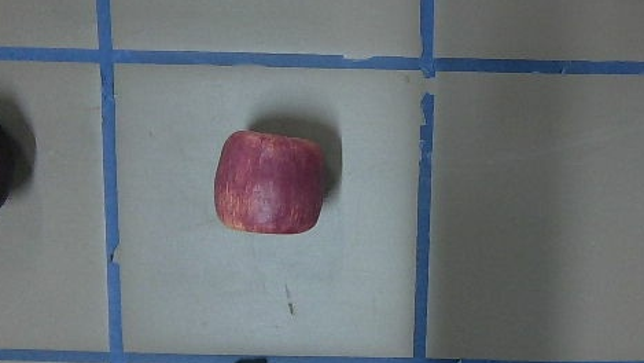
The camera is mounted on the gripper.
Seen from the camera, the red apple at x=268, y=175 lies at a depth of 42.7 centimetres.
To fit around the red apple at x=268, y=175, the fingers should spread 7.3 centimetres.
